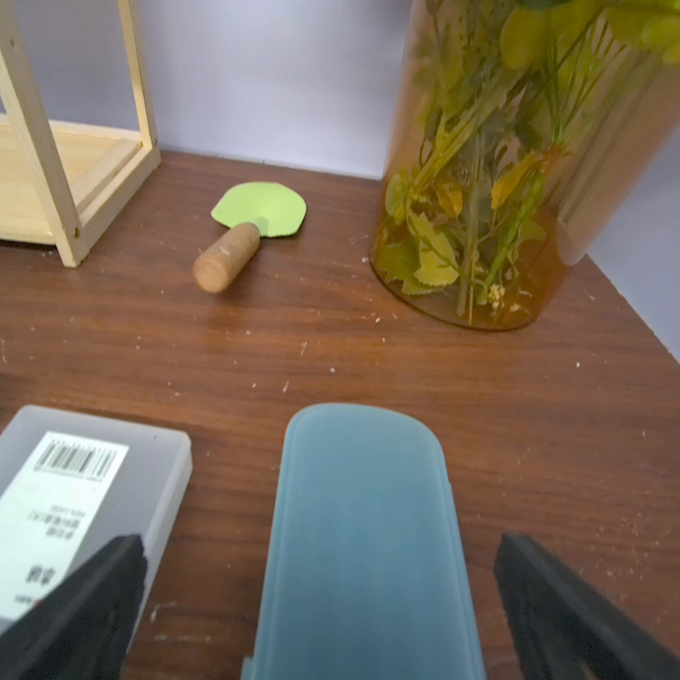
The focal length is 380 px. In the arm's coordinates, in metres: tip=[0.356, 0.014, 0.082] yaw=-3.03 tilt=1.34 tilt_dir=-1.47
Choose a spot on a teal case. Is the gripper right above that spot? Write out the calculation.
Teal case: at (365, 591)
Going straight down, the gripper lands at: (295, 623)
Offset right in the image ≈ 0.025 m
Offset up in the image ≈ 0.010 m
Image right, in the arm's axes = (cos(yaw), sin(yaw)) = (cos(-3.03), sin(-3.03)) = (-0.994, -0.111)
Image up, in the arm's axes = (-sin(yaw), cos(yaw)) = (0.111, -0.994)
Move = offset right * image right + offset up * image up = 0.025 * (-0.994, -0.111) + 0.010 * (0.111, -0.994) = (-0.024, -0.013) m
Target = tip + move = (0.356, 0.014) + (-0.024, -0.013) = (0.332, 0.001) m
Length of the move = sqrt((-0.024)^2 + (-0.013)^2) = 0.027 m
Lined up (within 0.02 m)? 0.027 >= 0.02, so no
